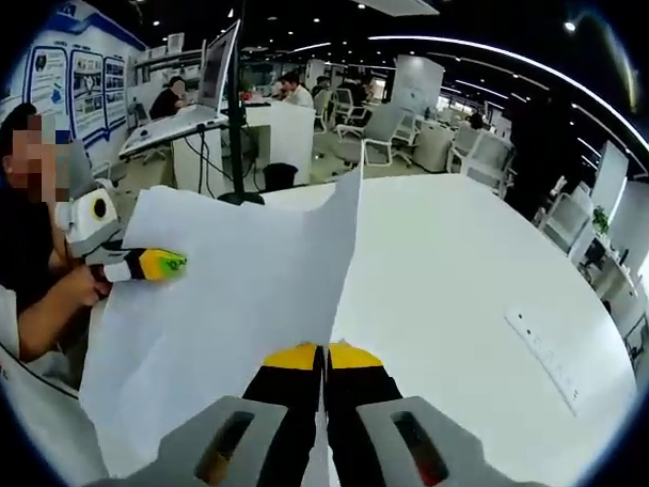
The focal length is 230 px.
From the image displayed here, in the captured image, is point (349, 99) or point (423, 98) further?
point (423, 98)

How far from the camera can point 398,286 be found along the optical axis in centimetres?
29.4

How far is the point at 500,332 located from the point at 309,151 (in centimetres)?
198.8

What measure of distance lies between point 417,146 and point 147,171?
392.2 centimetres

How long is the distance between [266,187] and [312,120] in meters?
0.725

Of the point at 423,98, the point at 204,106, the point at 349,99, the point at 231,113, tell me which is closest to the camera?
the point at 204,106

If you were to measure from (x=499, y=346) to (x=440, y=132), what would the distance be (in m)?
3.343

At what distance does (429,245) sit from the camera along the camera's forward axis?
14.82 inches

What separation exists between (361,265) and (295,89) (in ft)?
9.013

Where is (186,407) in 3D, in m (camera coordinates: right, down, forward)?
(-0.130, 0.155, 0.139)

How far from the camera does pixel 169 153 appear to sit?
8.882ft

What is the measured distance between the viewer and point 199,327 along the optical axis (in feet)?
0.648

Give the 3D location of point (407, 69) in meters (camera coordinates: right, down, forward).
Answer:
(2.203, -4.579, 4.320)

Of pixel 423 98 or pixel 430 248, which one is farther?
pixel 423 98

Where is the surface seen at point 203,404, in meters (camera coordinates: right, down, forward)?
(-0.112, 0.150, 0.147)

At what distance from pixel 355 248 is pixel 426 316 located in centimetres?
14.9

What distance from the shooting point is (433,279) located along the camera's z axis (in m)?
0.312

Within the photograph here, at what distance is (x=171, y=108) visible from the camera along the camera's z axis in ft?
7.097

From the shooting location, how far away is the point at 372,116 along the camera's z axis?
2051 millimetres

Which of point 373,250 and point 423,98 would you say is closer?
point 373,250

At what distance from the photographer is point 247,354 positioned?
7.50 inches

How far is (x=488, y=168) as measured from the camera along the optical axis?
1.501m

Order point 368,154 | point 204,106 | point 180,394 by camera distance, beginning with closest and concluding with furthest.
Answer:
point 180,394, point 204,106, point 368,154
